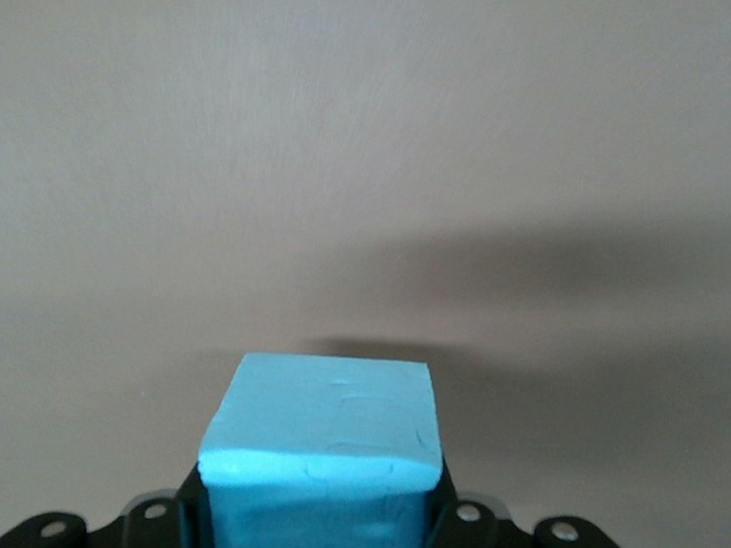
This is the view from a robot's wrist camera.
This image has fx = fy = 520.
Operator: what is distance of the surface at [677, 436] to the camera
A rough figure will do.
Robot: about 8 inches
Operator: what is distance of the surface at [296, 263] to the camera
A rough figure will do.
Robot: about 9 inches
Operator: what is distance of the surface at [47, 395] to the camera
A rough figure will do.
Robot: about 10 inches
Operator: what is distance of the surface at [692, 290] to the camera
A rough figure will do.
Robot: about 8 inches
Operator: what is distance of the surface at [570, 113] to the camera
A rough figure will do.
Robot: about 8 inches
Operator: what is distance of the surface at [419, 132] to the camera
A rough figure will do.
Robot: about 8 inches
